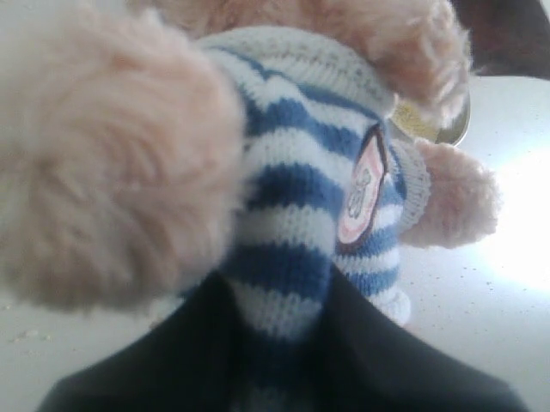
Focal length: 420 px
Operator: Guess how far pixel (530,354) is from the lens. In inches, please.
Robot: ~17.6 inches.
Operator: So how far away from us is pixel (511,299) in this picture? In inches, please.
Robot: ~17.8 inches.
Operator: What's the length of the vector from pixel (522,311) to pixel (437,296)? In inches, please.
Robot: ~5.5 inches.
